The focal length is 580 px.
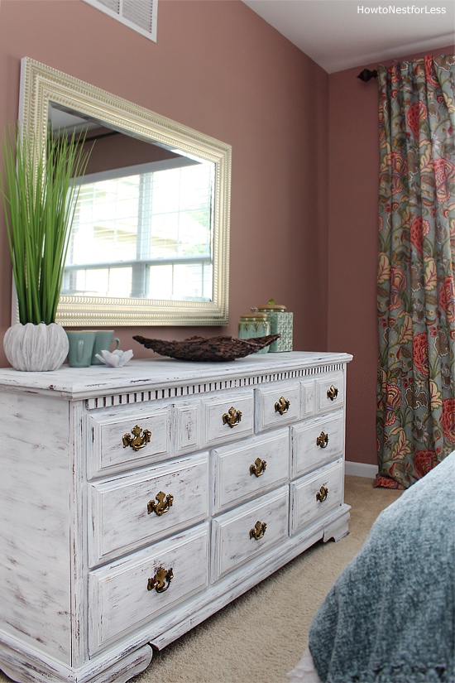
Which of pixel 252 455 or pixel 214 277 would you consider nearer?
pixel 252 455

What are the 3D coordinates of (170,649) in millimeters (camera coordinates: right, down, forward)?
(-164, 892, 1689)

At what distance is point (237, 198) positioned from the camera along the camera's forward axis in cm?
288

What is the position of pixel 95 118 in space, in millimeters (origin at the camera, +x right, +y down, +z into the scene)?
(-471, -795, 2082)

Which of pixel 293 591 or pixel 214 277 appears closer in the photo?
pixel 293 591

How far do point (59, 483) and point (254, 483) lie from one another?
0.79 m

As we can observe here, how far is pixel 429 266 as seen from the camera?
3246 mm

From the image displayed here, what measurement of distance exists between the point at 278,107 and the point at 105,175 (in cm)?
150

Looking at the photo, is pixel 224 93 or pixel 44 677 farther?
pixel 224 93

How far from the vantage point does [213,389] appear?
1.82 m

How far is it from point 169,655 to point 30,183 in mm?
1429

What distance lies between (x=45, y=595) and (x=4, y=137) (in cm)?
132

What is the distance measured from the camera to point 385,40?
3.31 m

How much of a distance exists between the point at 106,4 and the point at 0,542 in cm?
187

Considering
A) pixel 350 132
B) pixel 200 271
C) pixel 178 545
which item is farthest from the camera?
pixel 350 132

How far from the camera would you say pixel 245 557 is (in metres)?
1.96

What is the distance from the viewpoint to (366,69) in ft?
11.8

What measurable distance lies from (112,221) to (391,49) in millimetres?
2270

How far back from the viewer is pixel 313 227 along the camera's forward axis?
11.8ft

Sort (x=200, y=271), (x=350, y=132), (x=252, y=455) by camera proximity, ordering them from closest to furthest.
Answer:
(x=252, y=455), (x=200, y=271), (x=350, y=132)

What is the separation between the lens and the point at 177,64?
2.48 meters

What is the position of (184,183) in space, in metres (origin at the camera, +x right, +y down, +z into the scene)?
(-0.18, -0.67, 2.49)

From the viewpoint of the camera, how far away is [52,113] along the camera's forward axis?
1.93 m
